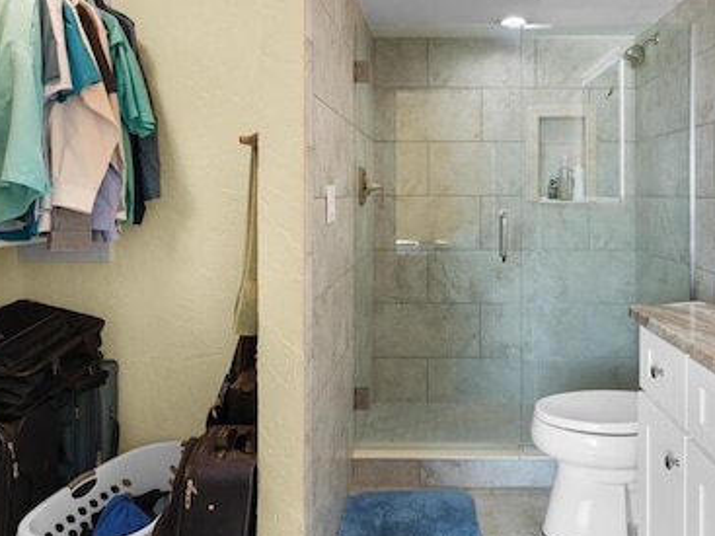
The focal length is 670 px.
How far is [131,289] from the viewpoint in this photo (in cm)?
289

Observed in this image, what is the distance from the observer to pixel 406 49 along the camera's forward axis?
3.45 m

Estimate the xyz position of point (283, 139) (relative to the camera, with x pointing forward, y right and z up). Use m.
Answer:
(1.95, -0.21, 0.37)

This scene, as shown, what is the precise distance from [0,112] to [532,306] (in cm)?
228

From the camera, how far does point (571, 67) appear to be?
297 centimetres

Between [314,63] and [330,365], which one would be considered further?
[330,365]

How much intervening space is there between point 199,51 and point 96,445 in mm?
1578

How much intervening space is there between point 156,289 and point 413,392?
4.65ft

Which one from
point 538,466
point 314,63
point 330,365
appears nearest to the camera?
point 314,63

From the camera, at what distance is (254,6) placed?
2.73 metres

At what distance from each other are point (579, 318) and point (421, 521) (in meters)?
1.17

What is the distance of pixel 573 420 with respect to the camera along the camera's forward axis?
8.16ft

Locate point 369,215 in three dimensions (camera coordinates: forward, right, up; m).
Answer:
(3.33, 0.06, 0.26)

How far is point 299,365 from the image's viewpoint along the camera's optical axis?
2.01 metres

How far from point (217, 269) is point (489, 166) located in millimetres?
1353

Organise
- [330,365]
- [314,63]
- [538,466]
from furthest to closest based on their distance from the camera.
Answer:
[538,466], [330,365], [314,63]

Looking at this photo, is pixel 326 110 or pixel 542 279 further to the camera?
pixel 542 279

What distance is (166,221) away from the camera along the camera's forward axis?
284cm

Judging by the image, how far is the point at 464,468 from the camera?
3070 mm

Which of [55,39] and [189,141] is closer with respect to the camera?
[55,39]

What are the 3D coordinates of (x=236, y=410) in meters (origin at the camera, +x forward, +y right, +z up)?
(2.27, -0.38, -0.45)

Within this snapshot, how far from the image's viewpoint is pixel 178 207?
2828 millimetres

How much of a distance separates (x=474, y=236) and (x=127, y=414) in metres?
1.71
